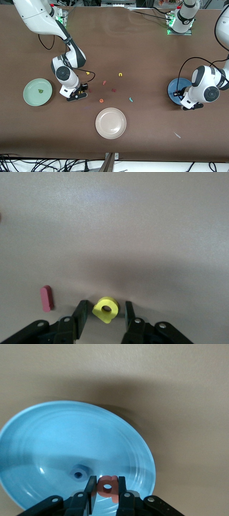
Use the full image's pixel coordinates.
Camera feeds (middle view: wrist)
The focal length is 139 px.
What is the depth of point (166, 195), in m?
0.136
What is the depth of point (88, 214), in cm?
14.1
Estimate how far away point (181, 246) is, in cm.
14.4
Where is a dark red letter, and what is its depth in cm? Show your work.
Position in the image: (46, 298)
Edge pixels: (45, 285), (49, 312)
Apparent size = √((49 − 45)² + (312 − 285)²) = 27 px
True size ≈ 2.9 cm
Distance from the camera = focal length × true size ÷ apparent size = 139 × 2.9 ÷ 27 = 14.9 cm
